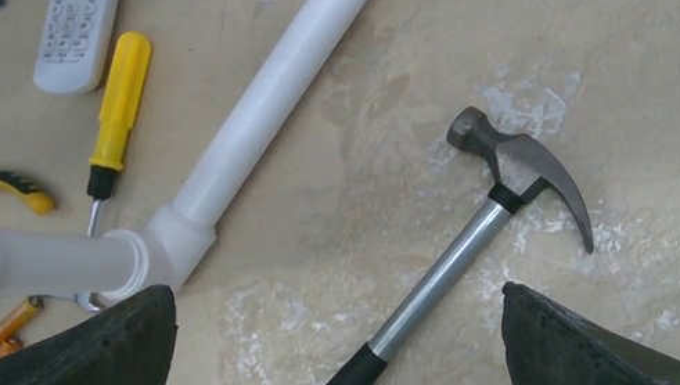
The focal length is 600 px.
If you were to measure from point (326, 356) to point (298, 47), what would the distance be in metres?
0.15

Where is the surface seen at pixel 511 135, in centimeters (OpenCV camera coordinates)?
(8.0, -2.7, 28.0)

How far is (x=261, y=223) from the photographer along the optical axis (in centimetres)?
31.7

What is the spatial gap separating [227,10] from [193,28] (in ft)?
0.08

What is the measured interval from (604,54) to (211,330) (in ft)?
0.77

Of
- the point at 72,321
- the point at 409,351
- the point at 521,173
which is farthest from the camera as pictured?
the point at 72,321

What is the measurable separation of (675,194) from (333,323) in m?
0.16

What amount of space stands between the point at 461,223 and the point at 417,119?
56 millimetres

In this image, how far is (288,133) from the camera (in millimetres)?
320

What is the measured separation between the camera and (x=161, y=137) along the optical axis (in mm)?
348

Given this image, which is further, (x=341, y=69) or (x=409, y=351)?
(x=341, y=69)

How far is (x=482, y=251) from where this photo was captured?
276mm

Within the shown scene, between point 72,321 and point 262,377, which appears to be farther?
point 72,321

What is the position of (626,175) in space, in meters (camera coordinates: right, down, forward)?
(0.125, -0.008, 0.260)

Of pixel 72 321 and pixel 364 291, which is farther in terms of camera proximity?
pixel 72 321

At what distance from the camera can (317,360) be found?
29.4 cm

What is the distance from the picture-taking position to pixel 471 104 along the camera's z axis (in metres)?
0.29

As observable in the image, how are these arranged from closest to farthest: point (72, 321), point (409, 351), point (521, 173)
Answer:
point (521, 173)
point (409, 351)
point (72, 321)

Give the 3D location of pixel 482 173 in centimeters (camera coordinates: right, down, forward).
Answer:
(6.7, -0.9, 28.2)

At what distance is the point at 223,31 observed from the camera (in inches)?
13.59

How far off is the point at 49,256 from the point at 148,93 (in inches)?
5.79

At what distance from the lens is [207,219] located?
0.30 m

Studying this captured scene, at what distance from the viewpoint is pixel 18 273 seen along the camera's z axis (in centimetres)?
22.0
